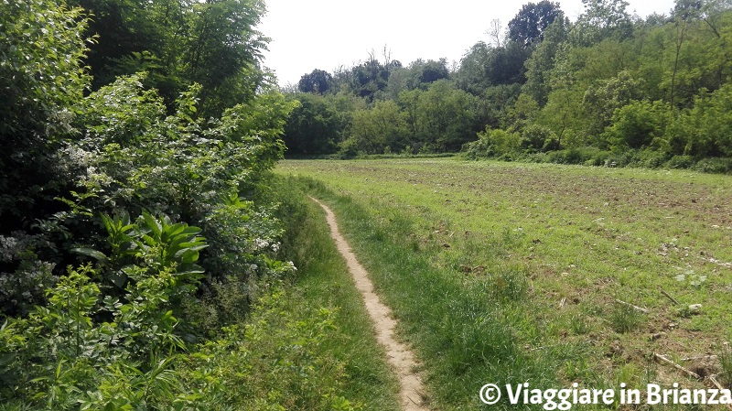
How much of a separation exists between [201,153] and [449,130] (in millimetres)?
72855

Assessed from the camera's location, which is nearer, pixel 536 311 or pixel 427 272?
pixel 536 311

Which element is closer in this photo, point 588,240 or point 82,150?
point 82,150

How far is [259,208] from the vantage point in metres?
9.88

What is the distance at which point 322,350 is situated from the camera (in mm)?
5379

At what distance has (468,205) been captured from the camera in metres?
16.9

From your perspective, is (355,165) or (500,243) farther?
(355,165)

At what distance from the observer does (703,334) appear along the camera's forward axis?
589 centimetres

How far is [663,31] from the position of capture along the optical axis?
157 ft

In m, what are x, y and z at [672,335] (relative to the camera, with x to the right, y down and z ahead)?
(4.10, 1.74, 5.92)

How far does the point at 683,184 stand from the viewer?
21406 millimetres

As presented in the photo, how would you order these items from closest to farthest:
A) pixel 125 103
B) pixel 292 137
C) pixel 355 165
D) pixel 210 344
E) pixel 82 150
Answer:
pixel 210 344 < pixel 82 150 < pixel 125 103 < pixel 355 165 < pixel 292 137

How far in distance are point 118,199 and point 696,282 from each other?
29.6 ft

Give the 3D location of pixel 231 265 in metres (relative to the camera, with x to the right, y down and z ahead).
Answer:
(-1.88, 0.84, 6.17)

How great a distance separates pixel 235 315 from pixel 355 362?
62.8 inches

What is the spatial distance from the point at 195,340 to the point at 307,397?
4.71 feet

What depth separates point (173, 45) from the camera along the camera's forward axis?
36.6 feet

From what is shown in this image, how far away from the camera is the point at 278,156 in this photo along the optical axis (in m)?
13.1

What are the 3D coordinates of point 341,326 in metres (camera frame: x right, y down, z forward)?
(-0.36, 1.80, 6.57)

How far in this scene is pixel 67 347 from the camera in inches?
132

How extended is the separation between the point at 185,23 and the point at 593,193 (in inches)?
664

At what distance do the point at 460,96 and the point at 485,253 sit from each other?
7118cm

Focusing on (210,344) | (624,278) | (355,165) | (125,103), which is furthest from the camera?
(355,165)
